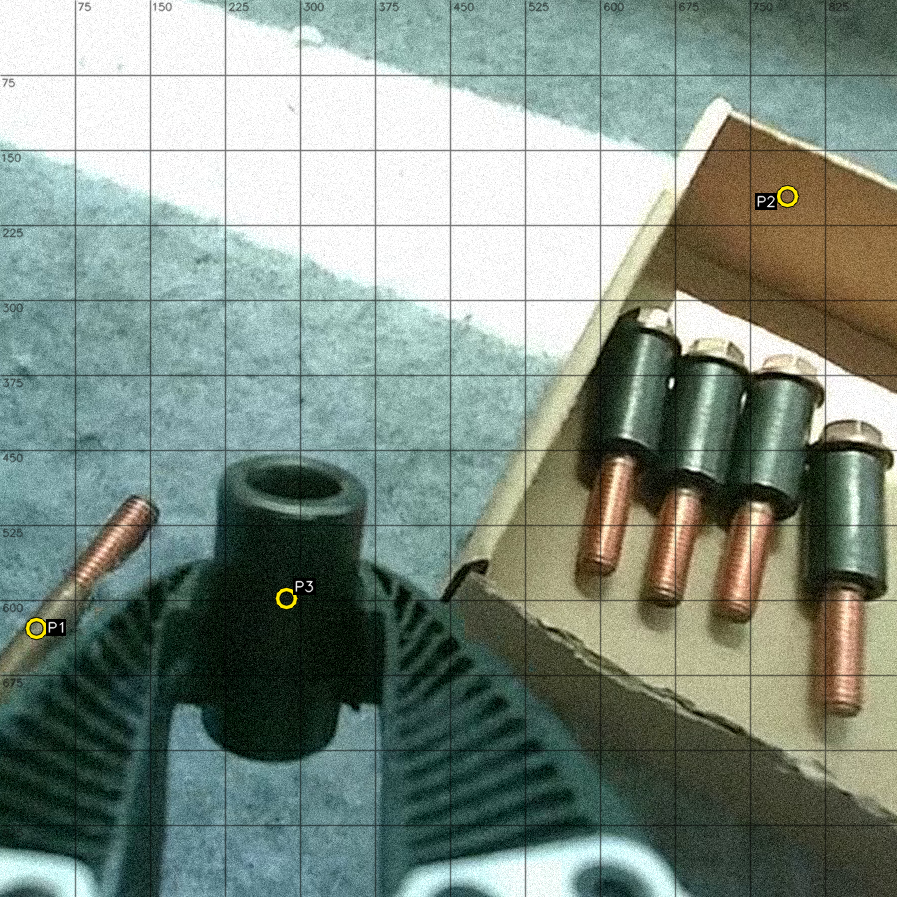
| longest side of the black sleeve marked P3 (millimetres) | 38 |
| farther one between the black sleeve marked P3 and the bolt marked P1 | bolt |
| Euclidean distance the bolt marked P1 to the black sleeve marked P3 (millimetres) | 114 |
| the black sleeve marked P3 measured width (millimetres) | 19 |
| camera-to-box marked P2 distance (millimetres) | 251 |
